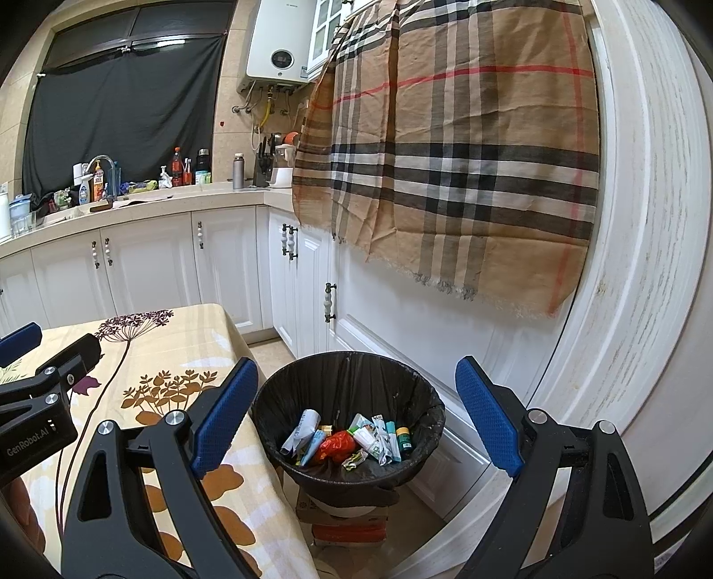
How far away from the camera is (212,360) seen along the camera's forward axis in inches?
12.64

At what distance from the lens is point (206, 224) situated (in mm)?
1017

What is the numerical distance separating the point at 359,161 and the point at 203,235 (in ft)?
2.81

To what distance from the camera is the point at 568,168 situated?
0.21 meters

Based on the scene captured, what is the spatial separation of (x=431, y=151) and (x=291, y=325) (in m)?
0.95

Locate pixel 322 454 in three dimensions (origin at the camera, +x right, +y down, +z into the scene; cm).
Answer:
(-5.5, 26.0, 36.8)

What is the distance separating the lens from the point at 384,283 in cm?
57.4

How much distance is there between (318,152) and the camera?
1.940 feet

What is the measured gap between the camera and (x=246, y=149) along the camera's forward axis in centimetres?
143.3

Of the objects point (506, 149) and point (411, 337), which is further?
point (411, 337)

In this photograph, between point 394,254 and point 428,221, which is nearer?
point 428,221

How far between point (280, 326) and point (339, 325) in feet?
2.04

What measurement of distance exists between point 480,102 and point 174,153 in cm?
169.3

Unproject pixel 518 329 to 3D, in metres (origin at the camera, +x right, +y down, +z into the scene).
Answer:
(0.226, 0.060, 0.336)

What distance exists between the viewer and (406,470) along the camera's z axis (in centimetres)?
26.8

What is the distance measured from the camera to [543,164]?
23.5 cm

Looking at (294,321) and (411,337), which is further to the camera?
(294,321)
